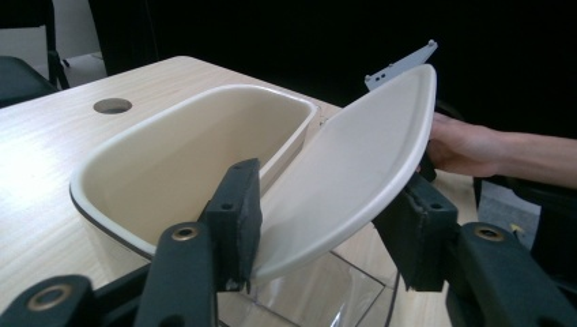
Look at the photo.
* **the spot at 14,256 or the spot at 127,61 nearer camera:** spot at 14,256
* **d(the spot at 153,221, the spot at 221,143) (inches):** 3
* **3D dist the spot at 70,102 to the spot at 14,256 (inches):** 10
